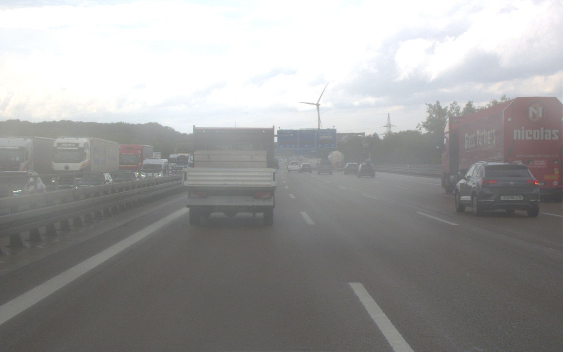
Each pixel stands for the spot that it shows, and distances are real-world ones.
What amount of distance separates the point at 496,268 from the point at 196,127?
10718 millimetres

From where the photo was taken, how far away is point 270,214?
2107 centimetres

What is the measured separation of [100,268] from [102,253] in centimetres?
225

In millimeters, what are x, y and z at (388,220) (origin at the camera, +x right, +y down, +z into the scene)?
(2674, 1180, 24796)

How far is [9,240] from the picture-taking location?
15.4 m

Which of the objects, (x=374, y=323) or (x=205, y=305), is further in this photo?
(x=205, y=305)

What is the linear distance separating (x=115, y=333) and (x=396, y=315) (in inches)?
107

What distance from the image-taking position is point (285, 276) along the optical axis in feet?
42.2

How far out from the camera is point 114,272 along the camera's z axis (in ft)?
43.5

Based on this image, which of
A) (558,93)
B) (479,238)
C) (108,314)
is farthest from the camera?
(558,93)

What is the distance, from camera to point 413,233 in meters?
20.4

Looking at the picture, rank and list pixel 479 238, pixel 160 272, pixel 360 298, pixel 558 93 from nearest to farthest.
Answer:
pixel 360 298 < pixel 160 272 < pixel 479 238 < pixel 558 93

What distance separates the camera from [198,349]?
790 centimetres

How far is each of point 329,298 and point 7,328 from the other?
3.56 meters

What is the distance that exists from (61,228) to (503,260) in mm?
8490

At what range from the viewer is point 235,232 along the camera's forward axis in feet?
68.4

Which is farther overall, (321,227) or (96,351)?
(321,227)

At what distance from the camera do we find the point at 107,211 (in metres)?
24.4

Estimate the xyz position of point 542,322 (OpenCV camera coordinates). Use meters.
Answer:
(2.43, 1.38, 9.29)

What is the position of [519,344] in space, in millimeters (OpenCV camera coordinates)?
(1962, 1399, 8222)

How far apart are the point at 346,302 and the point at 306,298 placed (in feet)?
1.70

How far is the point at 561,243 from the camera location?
18301mm

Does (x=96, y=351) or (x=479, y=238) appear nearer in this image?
(x=96, y=351)
